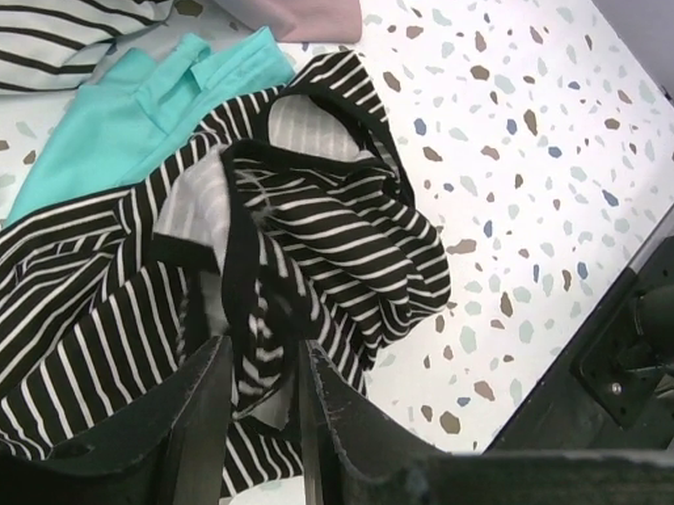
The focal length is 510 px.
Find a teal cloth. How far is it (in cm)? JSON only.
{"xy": [125, 122], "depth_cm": 33.4}
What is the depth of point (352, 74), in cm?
33.4
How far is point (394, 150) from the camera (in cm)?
34.6
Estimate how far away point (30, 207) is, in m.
0.31
